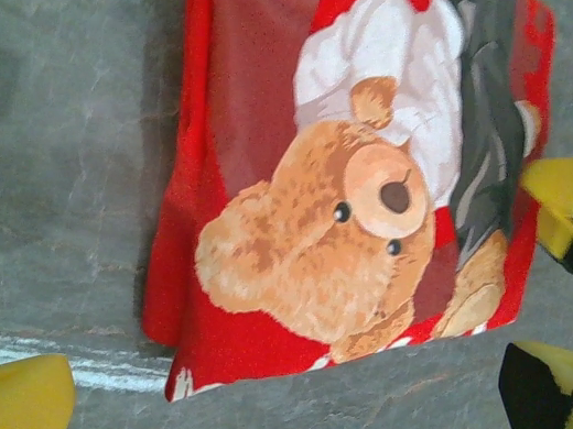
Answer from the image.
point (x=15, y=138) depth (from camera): 0.138 meters.
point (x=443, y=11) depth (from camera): 0.196 meters.
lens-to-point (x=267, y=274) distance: 0.168 meters.
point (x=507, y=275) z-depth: 0.272 meters.
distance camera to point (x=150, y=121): 0.163 meters.
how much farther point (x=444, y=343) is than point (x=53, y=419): 0.245 meters.
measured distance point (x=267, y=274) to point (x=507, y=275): 0.179 meters.
